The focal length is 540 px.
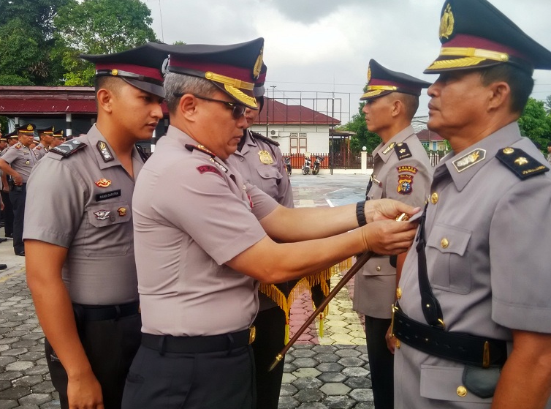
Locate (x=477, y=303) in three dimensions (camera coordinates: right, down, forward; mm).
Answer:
(607, 296, 1599)

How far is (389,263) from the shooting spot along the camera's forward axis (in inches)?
121

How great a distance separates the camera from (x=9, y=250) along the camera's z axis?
10.9m

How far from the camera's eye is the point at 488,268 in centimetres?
158

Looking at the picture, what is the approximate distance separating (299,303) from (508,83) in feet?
17.5

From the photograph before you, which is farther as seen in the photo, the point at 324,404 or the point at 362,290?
the point at 324,404

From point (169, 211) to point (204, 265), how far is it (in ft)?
0.74

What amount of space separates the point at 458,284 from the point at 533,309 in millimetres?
231

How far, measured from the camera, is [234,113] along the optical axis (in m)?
2.08

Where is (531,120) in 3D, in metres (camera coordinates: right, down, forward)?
(18.53, -6.07, 37.96)

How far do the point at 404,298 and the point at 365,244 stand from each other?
0.29 m

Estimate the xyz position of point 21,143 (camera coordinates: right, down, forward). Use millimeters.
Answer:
(-5123, -1245, 11008)

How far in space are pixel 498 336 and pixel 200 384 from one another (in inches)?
39.3

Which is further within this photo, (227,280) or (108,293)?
(108,293)

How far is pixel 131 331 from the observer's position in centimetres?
247

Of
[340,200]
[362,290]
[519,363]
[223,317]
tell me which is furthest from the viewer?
[340,200]

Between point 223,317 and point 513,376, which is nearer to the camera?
point 513,376

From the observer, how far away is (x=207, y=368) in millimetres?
1890

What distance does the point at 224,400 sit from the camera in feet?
6.30

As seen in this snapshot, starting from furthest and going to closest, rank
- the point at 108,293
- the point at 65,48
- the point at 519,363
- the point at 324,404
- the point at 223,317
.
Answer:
the point at 65,48
the point at 324,404
the point at 108,293
the point at 223,317
the point at 519,363

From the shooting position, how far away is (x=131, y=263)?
2.49m

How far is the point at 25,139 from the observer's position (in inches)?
423

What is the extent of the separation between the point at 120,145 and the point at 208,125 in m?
0.80
